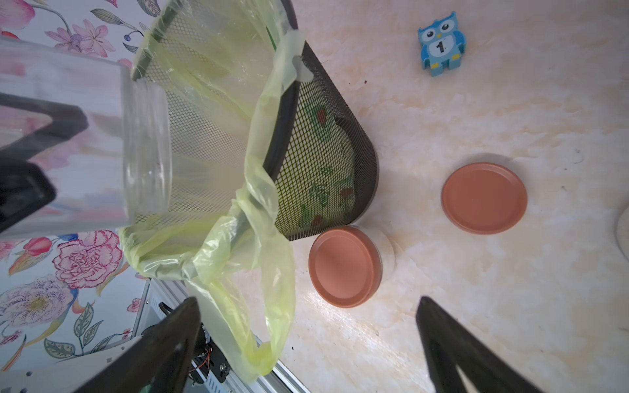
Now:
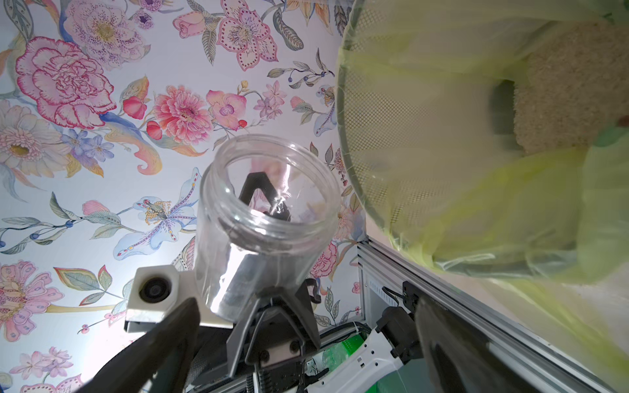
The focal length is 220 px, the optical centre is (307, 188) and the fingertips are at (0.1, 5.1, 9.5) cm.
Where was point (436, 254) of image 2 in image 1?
[146, 256]
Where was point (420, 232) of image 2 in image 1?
[151, 235]
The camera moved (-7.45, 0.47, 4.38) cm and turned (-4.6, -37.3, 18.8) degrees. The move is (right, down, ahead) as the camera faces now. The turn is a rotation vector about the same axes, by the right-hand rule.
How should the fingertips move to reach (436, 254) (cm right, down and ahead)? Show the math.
In image 1: (146, 256)
Lens distortion: small
Without the rotation = (146, 256) rotated by (4.6, 37.3, -18.8) degrees = (331, 245)
Parallax in x = 331 - 436 = -105 px
Pixels from centre = 331 - 307 = 24 px
Depth = (focal length × move right - pixels from centre × move ahead) / parallax = (220 × (-7.45) - 24 × 4.38) / (-105) = (-1639 - 105.12) / (-105) = -1744.12 / (-105) = 16.6 cm
Right of the camera ≈ 9.8 cm
Down from the camera ≈ 4.6 cm
From the fingertips = (right, down, depth) - fingertips = (9.8, 4.6, 16.6) - (0.1, 5.1, 9.5) = (9.7, -0.5, 7.1) cm
Between the fingers? no
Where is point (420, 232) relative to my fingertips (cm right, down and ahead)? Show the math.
In image 1: (151, 235)
Lens distortion: small
Without the rotation = (151, 235) rotated by (4.6, 37.3, -18.8) degrees = (329, 228)
Parallax in x = 329 - 420 = -91 px
Pixels from centre = 329 - 307 = 22 px
Depth = (focal length × move right - pixels from centre × move ahead) / parallax = (220 × (-7.45) - 22 × 4.38) / (-91) = (-1639 - 96.36) / (-91) = -1735.36 / (-91) = 19.1 cm
Right of the camera ≈ 9.9 cm
Down from the camera ≈ 3.6 cm
From the fingertips = (right, down, depth) - fingertips = (9.9, 3.6, 19.1) - (0.1, 5.1, 9.5) = (9.8, -1.5, 9.6) cm
Between the fingers? no
